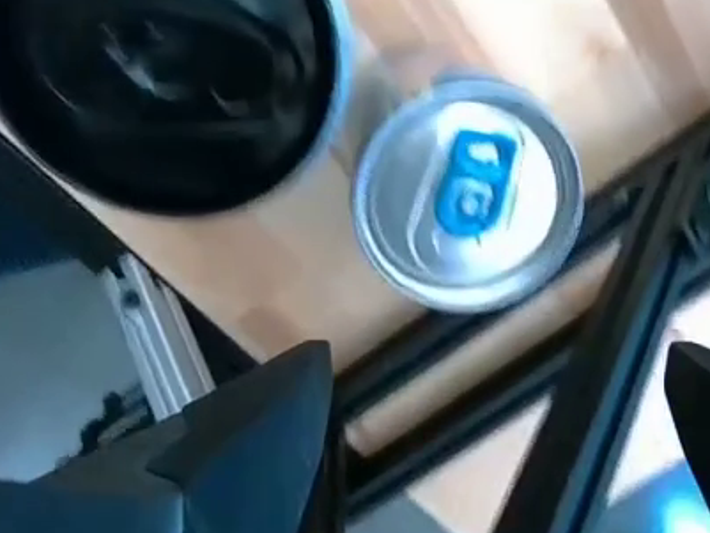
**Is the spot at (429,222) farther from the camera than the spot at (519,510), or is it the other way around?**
spot at (519,510)

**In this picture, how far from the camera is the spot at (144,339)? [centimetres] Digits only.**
25.9

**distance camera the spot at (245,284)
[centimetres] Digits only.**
28.3

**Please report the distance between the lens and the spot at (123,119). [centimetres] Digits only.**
24.8

